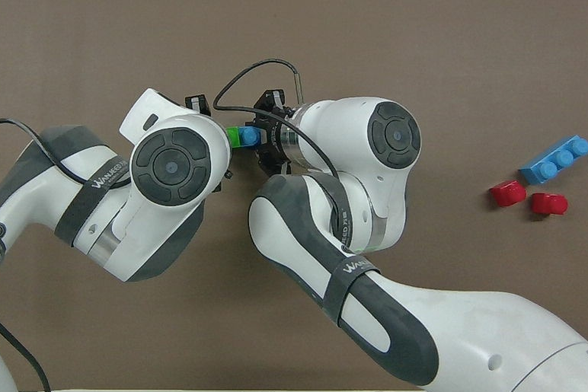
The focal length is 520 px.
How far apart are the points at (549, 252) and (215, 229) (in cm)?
53.8
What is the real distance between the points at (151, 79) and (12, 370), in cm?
50.2
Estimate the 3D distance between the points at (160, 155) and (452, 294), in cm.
27.1
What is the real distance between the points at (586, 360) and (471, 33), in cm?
61.6
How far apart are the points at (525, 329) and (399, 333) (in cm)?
9.2
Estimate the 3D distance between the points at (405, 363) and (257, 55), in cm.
57.2
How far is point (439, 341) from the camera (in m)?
0.402
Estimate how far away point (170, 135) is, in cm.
45.9
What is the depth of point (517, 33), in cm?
87.6
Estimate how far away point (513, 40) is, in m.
0.876
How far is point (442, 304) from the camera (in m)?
0.420
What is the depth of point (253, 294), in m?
0.825
